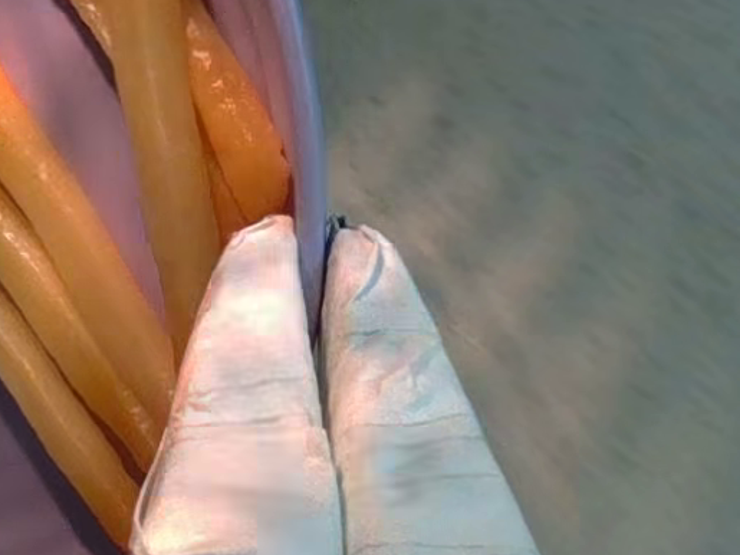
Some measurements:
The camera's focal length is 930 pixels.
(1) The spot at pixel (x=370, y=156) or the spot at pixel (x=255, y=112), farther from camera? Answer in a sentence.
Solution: The farther one is the spot at pixel (x=370, y=156).
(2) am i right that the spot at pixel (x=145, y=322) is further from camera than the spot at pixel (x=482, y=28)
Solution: no
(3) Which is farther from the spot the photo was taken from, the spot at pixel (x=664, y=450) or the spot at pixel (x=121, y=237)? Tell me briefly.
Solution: The spot at pixel (x=664, y=450), I'd say.
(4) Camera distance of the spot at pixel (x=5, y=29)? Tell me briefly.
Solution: Roughly 16.0 cm from the viewpoint.
